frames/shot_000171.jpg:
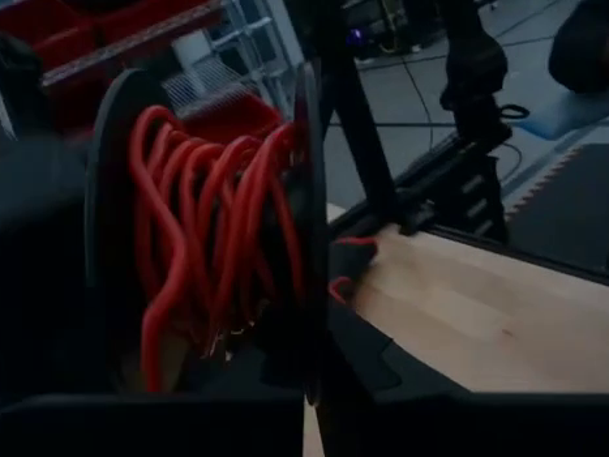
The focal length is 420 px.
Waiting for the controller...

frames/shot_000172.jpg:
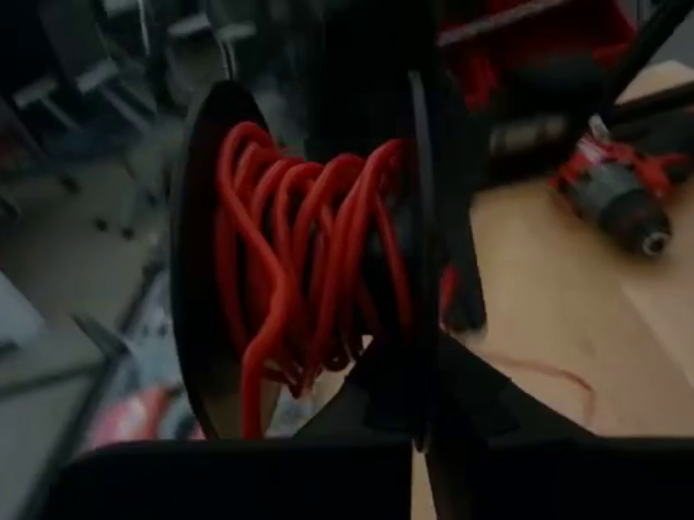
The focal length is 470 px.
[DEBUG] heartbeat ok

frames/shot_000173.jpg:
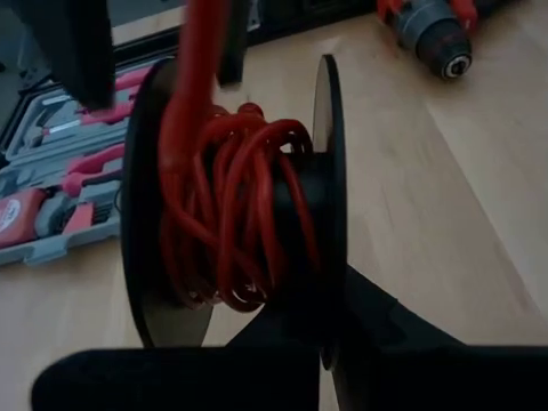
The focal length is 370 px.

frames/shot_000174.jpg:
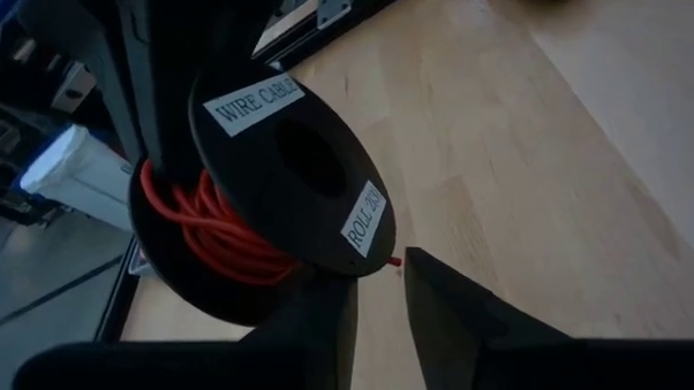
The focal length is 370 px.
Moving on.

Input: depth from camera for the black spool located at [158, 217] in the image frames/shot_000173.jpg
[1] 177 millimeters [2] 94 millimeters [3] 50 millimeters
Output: 2
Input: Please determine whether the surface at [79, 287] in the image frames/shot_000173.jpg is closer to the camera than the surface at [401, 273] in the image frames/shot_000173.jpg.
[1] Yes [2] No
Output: 2
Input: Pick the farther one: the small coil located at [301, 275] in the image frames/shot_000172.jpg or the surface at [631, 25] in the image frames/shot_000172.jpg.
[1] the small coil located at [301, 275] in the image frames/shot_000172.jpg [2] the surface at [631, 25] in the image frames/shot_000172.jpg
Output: 2
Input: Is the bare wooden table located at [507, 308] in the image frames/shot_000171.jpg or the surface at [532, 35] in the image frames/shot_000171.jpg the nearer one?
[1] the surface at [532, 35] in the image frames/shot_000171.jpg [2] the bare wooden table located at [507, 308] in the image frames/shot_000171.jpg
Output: 2
